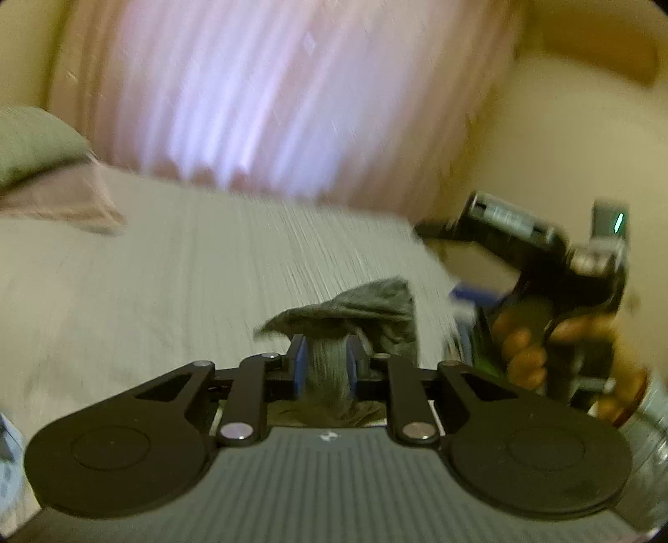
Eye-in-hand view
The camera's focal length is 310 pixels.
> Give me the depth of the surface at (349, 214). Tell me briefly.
In this image, the depth of the surface at (349, 214) is roughly 154.5 cm.
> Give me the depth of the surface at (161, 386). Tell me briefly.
In this image, the depth of the surface at (161, 386) is roughly 7.4 cm.
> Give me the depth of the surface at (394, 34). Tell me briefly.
In this image, the depth of the surface at (394, 34) is roughly 131.9 cm.
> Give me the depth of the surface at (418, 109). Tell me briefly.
In this image, the depth of the surface at (418, 109) is roughly 165.1 cm.
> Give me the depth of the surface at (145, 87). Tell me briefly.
In this image, the depth of the surface at (145, 87) is roughly 108.6 cm.
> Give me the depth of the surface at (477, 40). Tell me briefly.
In this image, the depth of the surface at (477, 40) is roughly 138.4 cm.
